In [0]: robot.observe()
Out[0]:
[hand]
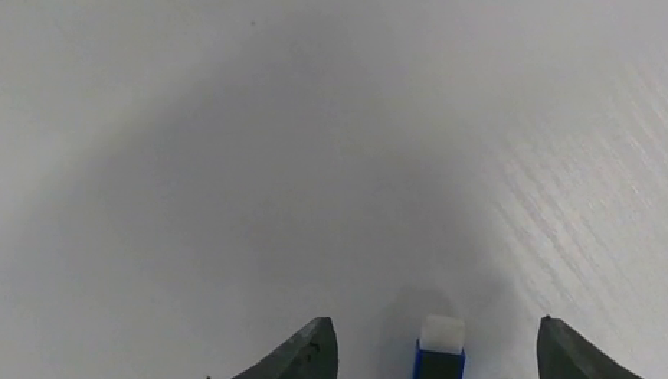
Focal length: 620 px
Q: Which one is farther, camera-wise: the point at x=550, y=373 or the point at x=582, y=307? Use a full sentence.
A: Between the point at x=550, y=373 and the point at x=582, y=307, the greater distance from the camera belongs to the point at x=582, y=307.
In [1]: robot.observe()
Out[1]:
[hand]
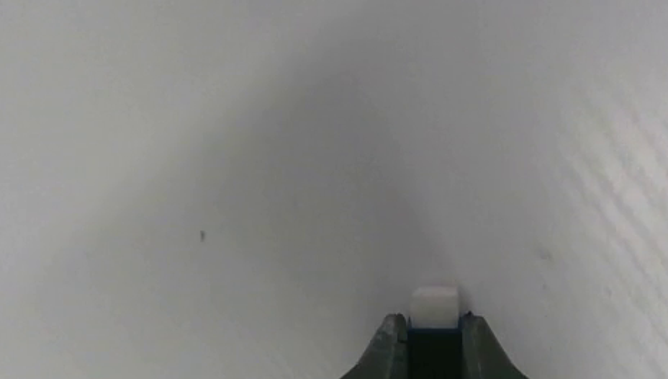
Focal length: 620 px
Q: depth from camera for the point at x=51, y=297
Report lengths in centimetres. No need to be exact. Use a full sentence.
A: The photo places the point at x=51, y=297 at a depth of 19 cm.
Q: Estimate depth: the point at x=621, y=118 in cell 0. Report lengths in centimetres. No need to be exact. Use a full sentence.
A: The distance from the camera to the point at x=621, y=118 in cell 0 is 17 cm.
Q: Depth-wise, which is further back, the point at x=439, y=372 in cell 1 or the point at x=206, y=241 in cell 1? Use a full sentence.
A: Between the point at x=439, y=372 in cell 1 and the point at x=206, y=241 in cell 1, the more distant from the lens is the point at x=206, y=241 in cell 1.
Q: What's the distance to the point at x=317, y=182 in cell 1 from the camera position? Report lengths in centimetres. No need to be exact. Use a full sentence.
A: Relative to the camera, the point at x=317, y=182 in cell 1 sits at a depth of 16 cm.
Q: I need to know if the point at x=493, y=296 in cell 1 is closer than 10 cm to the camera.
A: No
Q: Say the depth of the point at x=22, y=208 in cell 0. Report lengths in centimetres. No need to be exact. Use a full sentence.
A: The point at x=22, y=208 in cell 0 sits 19 cm from the camera.
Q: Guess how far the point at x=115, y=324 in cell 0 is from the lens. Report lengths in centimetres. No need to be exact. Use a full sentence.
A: In camera coordinates, the point at x=115, y=324 in cell 0 has a depth of 19 cm.
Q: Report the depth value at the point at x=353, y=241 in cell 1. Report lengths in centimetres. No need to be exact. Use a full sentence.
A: The camera sees the point at x=353, y=241 in cell 1 at a depth of 16 cm.
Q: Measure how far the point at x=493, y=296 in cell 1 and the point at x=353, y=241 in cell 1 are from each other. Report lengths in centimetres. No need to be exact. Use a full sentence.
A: Between the point at x=493, y=296 in cell 1 and the point at x=353, y=241 in cell 1, the distance is 4 cm.
